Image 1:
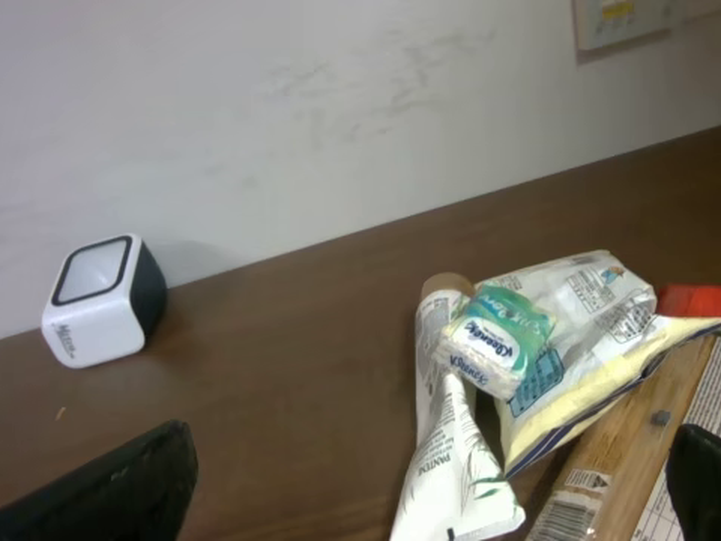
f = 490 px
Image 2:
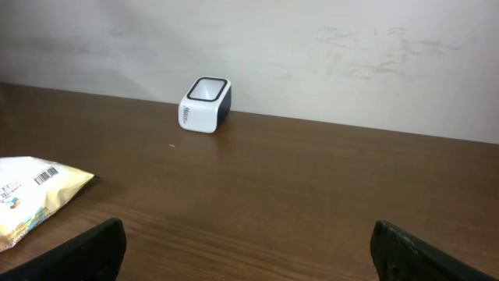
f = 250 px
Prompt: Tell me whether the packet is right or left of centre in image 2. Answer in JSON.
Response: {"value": "left"}

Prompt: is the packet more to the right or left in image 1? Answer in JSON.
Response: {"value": "right"}

